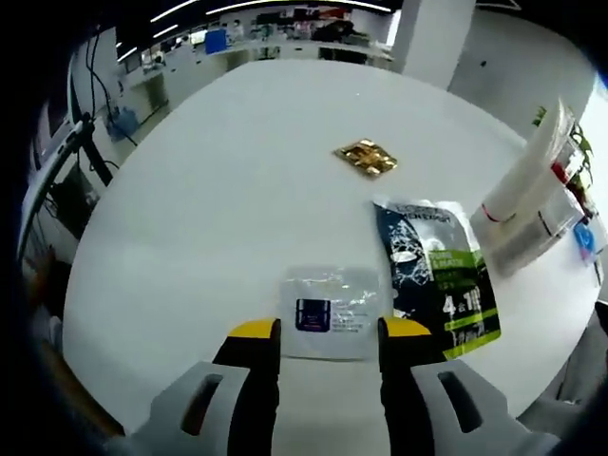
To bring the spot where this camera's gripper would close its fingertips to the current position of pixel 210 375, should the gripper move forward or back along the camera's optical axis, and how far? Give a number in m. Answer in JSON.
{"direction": "back", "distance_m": 0.073}

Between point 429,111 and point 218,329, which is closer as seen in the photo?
point 218,329

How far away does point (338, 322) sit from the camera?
0.128 meters

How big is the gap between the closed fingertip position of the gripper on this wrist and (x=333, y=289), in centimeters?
2.2

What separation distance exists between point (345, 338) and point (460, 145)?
40.3cm

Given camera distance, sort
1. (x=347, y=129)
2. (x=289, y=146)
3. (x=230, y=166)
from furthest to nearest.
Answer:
1. (x=347, y=129)
2. (x=289, y=146)
3. (x=230, y=166)

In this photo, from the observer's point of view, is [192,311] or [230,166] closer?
[192,311]

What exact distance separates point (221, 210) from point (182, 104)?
0.424 m

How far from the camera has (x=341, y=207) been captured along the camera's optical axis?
18.3 centimetres

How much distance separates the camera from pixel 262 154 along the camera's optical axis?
21.7 cm

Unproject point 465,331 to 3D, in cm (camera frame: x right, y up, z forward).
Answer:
(11.9, -8.1, 12.3)

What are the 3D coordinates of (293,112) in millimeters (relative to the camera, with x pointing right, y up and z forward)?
(-50, 200, 286)

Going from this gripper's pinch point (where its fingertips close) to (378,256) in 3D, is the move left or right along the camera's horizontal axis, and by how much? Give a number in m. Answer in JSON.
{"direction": "right", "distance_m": 0.047}

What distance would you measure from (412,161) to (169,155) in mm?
347

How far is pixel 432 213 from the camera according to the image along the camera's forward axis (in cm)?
18.8

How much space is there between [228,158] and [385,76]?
718 mm

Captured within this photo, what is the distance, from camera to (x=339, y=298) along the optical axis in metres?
0.137

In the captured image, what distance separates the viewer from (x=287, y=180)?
0.196m

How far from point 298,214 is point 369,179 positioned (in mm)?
89

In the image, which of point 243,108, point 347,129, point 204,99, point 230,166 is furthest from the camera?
point 204,99

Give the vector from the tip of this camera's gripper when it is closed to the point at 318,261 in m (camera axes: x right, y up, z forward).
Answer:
(-0.001, 0.030, 0.028)

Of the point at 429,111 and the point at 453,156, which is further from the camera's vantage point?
the point at 429,111

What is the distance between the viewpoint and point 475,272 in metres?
0.152

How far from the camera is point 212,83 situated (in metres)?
0.426

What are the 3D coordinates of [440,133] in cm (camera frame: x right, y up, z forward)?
(23.5, 20.2, 31.8)

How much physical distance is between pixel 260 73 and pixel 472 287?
0.722 metres

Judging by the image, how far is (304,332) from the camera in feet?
0.402
